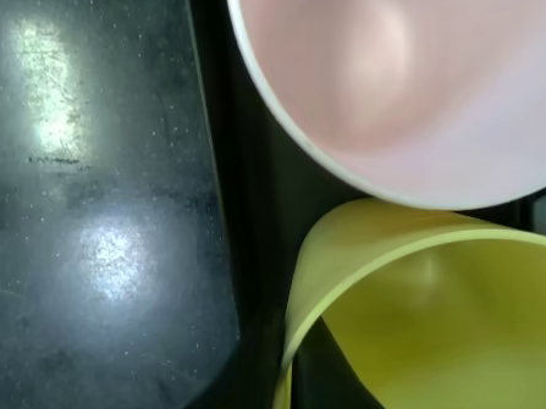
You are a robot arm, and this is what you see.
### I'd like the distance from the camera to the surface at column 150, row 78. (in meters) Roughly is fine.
~0.14 m

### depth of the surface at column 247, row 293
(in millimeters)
~157 mm

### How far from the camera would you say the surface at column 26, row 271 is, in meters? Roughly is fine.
~0.15 m

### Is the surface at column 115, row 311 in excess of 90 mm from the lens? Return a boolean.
True

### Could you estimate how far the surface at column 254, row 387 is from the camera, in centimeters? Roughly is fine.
~7 cm

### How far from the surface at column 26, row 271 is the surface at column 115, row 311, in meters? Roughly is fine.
~0.04 m

